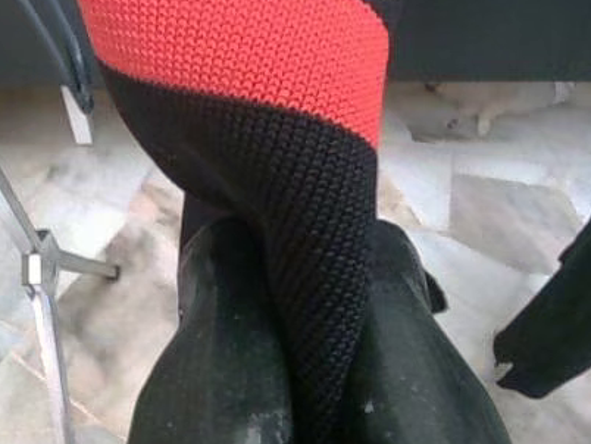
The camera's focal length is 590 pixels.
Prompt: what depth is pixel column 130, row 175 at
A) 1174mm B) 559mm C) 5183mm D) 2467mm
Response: A

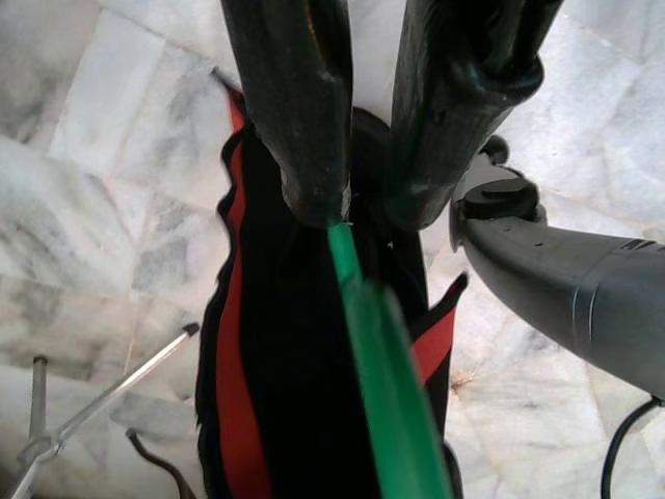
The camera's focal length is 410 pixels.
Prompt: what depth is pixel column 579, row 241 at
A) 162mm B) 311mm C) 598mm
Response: B

